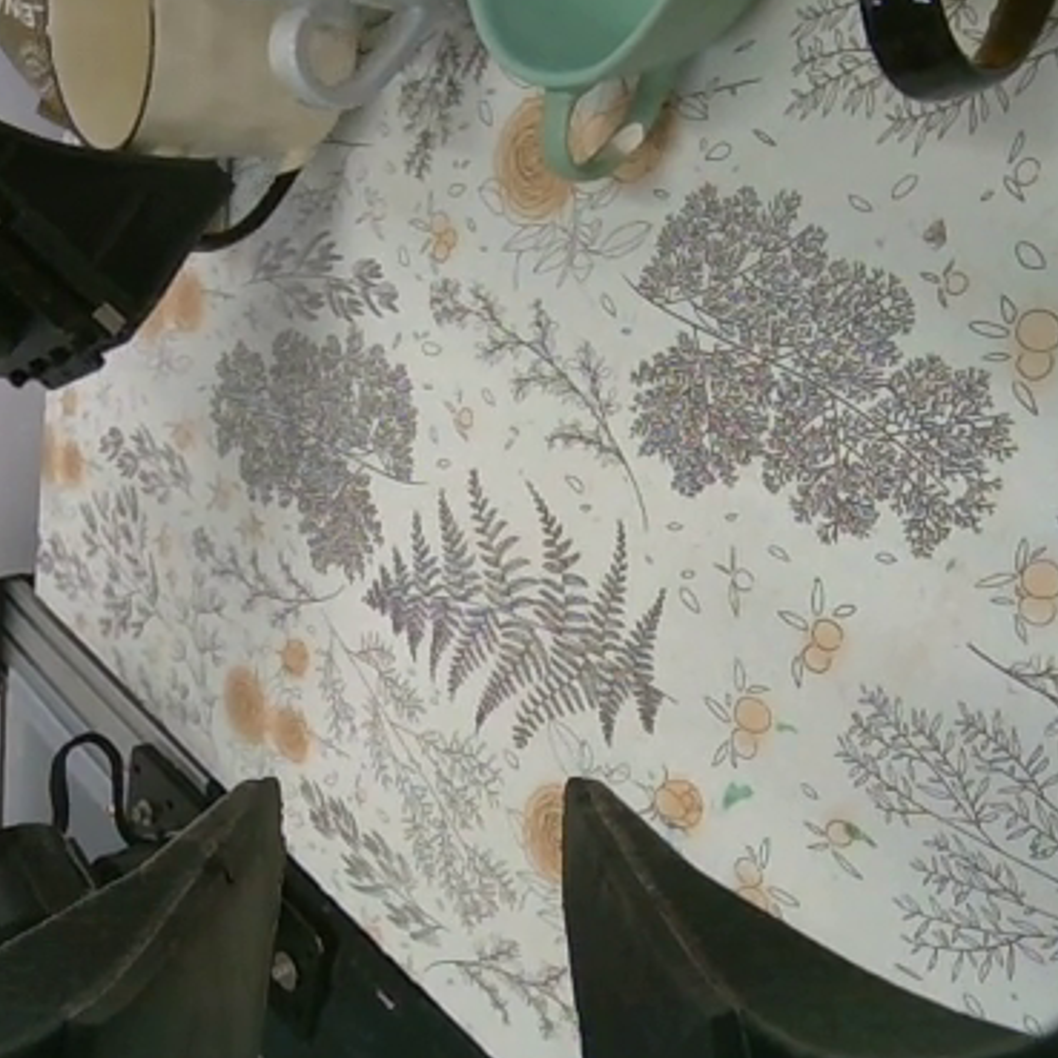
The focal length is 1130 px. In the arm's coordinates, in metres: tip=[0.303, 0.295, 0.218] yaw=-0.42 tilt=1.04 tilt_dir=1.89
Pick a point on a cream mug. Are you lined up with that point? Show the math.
Cream mug: pixel (184, 70)
Spot straight below the gripper: (1045, 636)
Gap right in the picture ≈ -0.248 m
Gap up in the picture ≈ 0.170 m
Picture right, in the arm's axes = (cos(yaw), sin(yaw)) = (cos(-0.42), sin(-0.42)) = (0.913, -0.408)
Picture up, in the arm's axes = (-sin(yaw), cos(yaw)) = (0.408, 0.913)
Move = gap right × picture right + gap up × picture up = -0.248 × (0.913, -0.408) + 0.170 × (0.408, 0.913) = (-0.157, 0.256) m
Goal = tip + move = (0.303, 0.295) + (-0.157, 0.256) = (0.146, 0.551) m
Length of the move = √((-0.157)² + 0.256²) = 0.300 m
Lined up (within 0.02 m)? 0.300 ≥ 0.02, so no
